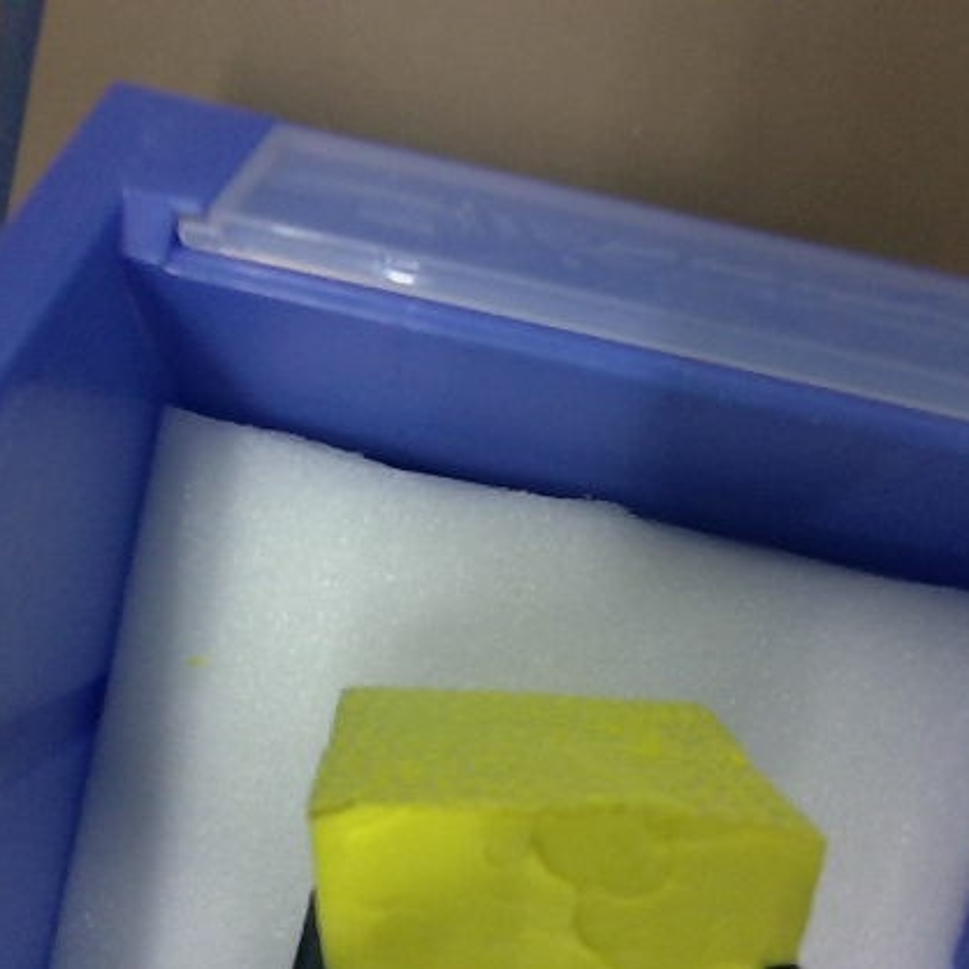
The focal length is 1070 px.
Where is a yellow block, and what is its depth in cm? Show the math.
Location: (566, 907)
Edge pixels: (316, 899), (814, 899)
Apparent size = 814 - 316 = 498 px
Real size ≈ 5.9 cm
Depth = focal length · real size / apparent size = 1070 · 5.9 / 498 = 12.7 cm
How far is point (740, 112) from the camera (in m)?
0.222
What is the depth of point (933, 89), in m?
0.222
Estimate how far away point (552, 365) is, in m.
0.164
